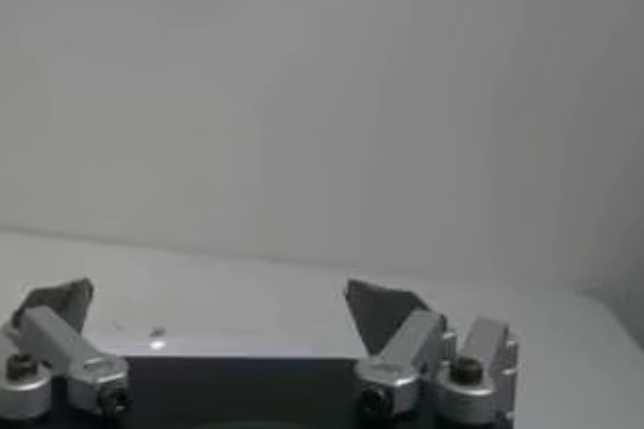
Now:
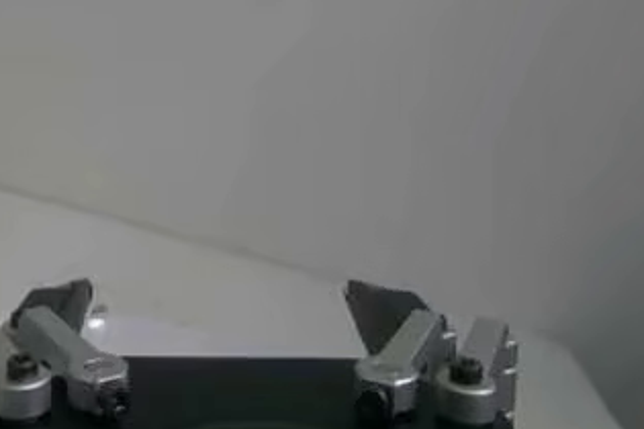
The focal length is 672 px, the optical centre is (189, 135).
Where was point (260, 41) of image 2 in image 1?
[264, 62]
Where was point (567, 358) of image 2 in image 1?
[602, 311]
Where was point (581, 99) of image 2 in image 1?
[571, 66]
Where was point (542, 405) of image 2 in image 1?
[581, 358]
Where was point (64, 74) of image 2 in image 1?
[90, 121]
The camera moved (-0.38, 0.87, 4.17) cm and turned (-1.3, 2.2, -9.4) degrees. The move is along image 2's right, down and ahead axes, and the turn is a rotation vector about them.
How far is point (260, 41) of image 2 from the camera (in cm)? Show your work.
In image 1: (264, 62)
Lens distortion: small
Without the rotation = (264, 62) rotated by (1.3, -2.2, 9.4) degrees = (250, 58)
Disparity in y = 58 - 41 = 17 px
Pixels from centre = 58 - 135 = -77 px
Depth = (focal length × move down - pixels from centre × move ahead) / disparity = (672 × 0.87 - (-77) × 4.17) / 17 = (584.64 - (-321.09)) / 17 = 905.73 / 17 = 53.3 cm
